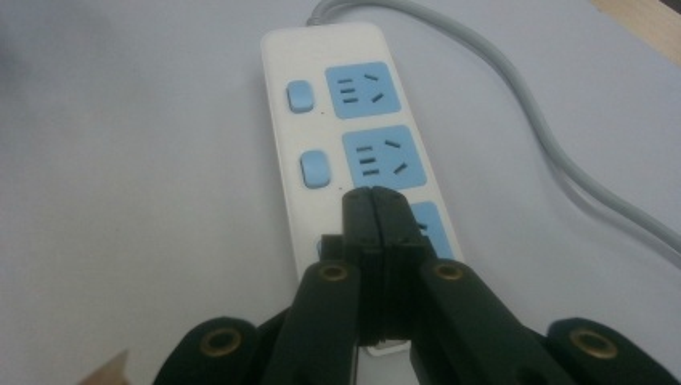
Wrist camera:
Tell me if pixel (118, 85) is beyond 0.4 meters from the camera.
no
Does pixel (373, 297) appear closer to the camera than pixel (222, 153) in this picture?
yes
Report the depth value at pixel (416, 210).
0.154 meters
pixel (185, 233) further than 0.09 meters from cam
yes
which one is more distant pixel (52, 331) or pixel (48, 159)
pixel (48, 159)
